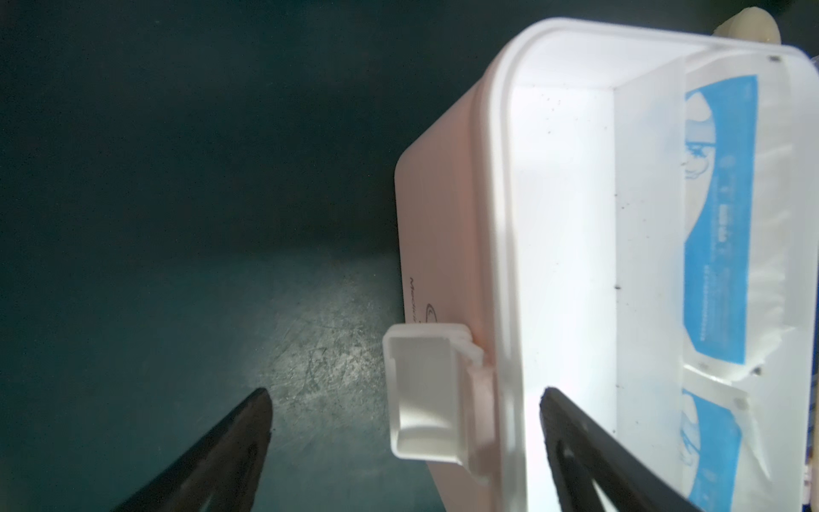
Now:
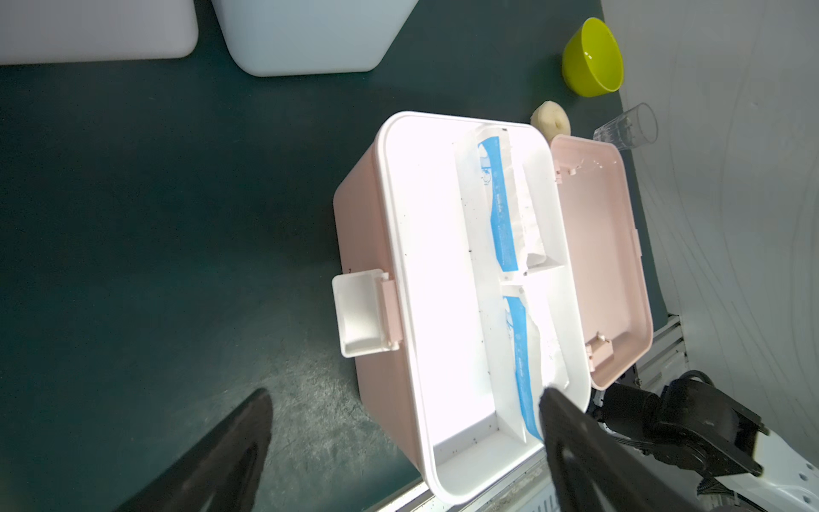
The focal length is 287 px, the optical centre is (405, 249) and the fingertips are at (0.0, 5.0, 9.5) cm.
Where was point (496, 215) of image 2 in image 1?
[708, 245]
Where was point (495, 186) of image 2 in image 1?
[719, 187]
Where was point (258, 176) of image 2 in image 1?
[297, 135]
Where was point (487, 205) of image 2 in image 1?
[685, 220]
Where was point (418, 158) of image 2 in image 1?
[551, 115]
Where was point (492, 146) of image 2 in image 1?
[734, 100]
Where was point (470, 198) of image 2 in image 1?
[640, 197]
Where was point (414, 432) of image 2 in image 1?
out of view
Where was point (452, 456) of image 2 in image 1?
out of view
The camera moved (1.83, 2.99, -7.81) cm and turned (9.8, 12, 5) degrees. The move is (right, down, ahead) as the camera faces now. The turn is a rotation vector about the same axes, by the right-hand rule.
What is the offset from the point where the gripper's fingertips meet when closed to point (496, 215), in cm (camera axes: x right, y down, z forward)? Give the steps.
In image 1: (708, 245)
Lens distortion: small
Corrected for the turn = (708, 245) rotated by (-9.8, -12, -5) degrees = (604, 271)
Shift in x = 604 - 496 = 108 px
Pixels from centre = 604 - 405 = 199 px
Depth = (focal length * move right - pixels from centre * move ahead) / shift = (287 * 1.83 - 199 * (-7.81)) / 108 = (525.21 - (-1554.19)) / 108 = 2079.4 / 108 = 19.3 cm
Right of the camera ≈ 6.2 cm
Down from the camera ≈ -2.1 cm
Offset = (right, down, depth) - fingertips = (6.2, -2.1, 19.3) - (0.0, 5.0, 9.5) = (6.2, -7.1, 9.8) cm
If I closed now, would that point be between the fingertips? no
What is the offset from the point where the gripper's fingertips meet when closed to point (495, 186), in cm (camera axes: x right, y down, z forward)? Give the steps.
In image 1: (719, 187)
Lens distortion: small
Corrected for the turn = (719, 187) rotated by (-9.8, -12, -5) degrees = (602, 224)
Shift in x = 602 - 495 = 107 px
Pixels from centre = 602 - 405 = 197 px
Depth = (focal length * move right - pixels from centre * move ahead) / shift = (287 * 1.83 - 197 * (-7.81)) / 107 = (525.21 - (-1538.57)) / 107 = 2063.78 / 107 = 19.3 cm
Right of the camera ≈ 6.1 cm
Down from the camera ≈ -3.9 cm
Offset = (right, down, depth) - fingertips = (6.1, -3.9, 19.3) - (0.0, 5.0, 9.5) = (6.1, -8.9, 9.8) cm
If I closed now, would that point be between the fingertips? no
